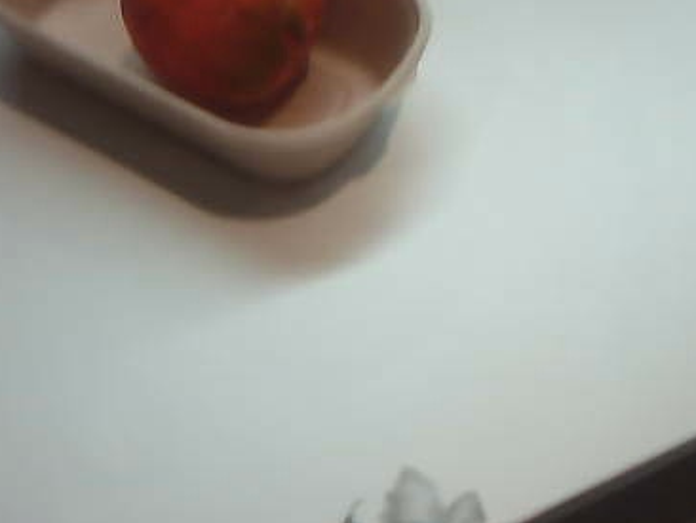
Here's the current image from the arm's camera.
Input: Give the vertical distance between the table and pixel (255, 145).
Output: 0.045 m
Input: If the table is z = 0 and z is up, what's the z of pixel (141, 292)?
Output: 0.000 m
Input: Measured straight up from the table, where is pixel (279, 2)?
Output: 0.058 m
